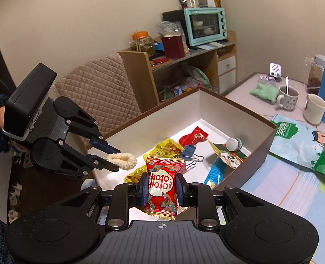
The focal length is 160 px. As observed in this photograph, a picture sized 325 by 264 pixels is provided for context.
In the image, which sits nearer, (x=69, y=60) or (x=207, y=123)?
(x=207, y=123)

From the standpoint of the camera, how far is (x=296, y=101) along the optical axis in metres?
0.411

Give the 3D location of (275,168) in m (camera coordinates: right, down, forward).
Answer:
(0.277, 0.085, 0.310)

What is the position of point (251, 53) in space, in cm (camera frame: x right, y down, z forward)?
(74.3, -66.7, 107.1)

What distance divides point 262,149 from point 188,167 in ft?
0.587

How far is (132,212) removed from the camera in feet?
1.016

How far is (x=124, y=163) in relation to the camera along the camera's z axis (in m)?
0.255

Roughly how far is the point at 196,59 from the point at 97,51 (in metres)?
0.770

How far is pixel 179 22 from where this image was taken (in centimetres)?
89.2

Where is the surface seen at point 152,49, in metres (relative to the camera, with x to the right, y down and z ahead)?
(-0.067, -0.576, 1.010)

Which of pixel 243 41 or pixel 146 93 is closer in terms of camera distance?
pixel 146 93

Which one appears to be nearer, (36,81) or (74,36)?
(36,81)

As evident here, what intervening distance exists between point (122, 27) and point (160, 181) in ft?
3.779

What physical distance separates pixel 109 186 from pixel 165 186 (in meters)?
0.298

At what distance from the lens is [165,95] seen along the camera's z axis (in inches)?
44.90

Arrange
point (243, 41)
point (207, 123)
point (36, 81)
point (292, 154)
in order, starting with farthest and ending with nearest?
point (243, 41), point (207, 123), point (292, 154), point (36, 81)

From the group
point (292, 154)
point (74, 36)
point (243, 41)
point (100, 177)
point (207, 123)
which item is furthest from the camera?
point (243, 41)

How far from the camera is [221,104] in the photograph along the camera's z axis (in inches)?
15.01

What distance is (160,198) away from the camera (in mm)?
120

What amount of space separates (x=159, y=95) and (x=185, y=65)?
1.181 ft

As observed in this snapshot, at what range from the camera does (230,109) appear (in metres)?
0.363

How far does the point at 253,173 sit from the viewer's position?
1.005 ft

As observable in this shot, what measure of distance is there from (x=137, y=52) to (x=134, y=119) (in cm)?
57.7
